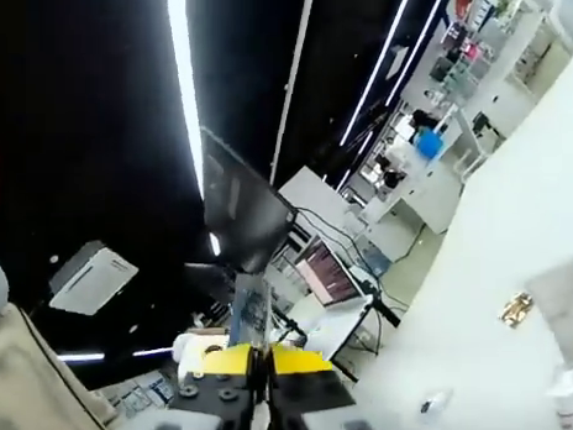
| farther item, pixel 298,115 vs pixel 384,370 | pixel 298,115 |
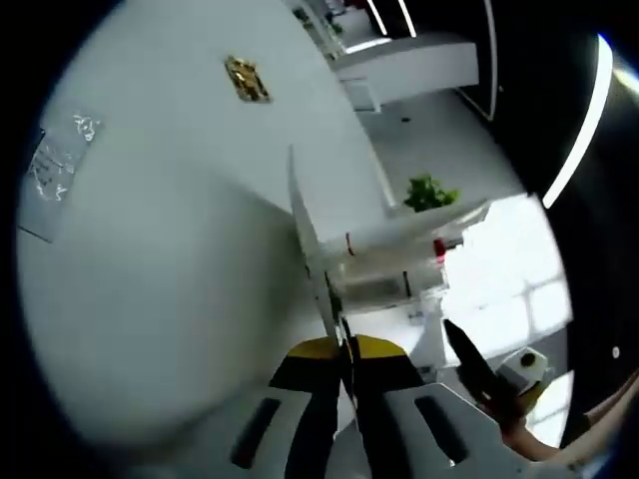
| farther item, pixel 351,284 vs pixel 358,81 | pixel 358,81 |
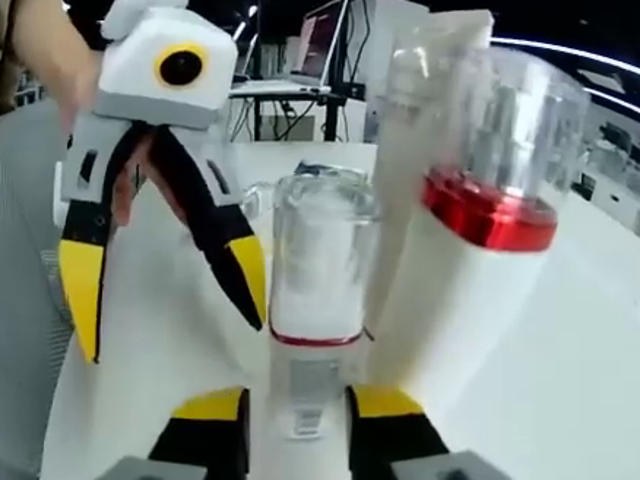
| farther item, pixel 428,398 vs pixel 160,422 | pixel 160,422 |
